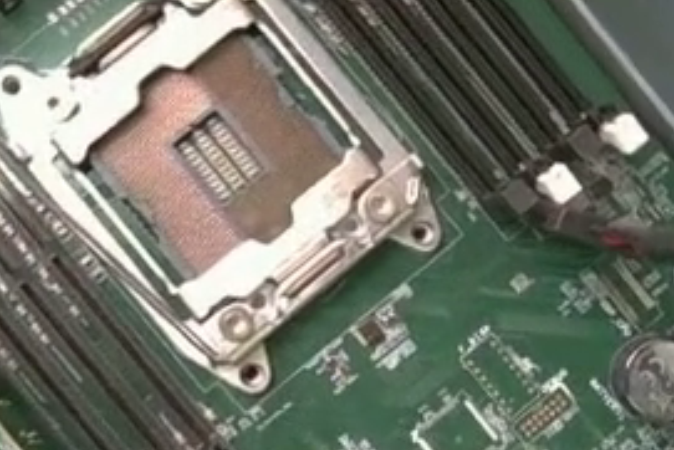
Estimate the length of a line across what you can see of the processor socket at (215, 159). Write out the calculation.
Physical span ≈ 8.4 cm
Endpoints: (106, 28), (324, 289)
Apparent span = √((324 - 106)² + (289 - 28)²) = 340 px
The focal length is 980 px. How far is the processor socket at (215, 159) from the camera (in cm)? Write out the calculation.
Distance = focal length × physical span / apparent span = 980 × 8.4 / 340 = 24.2 cm
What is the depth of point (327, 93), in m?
0.245
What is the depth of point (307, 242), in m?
0.243
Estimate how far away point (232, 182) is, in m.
0.245
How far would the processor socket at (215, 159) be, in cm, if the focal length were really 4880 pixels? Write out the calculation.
Distance = focal length × physical span / apparent span = 4880 × 8.4 / 340 = 120.6 cm
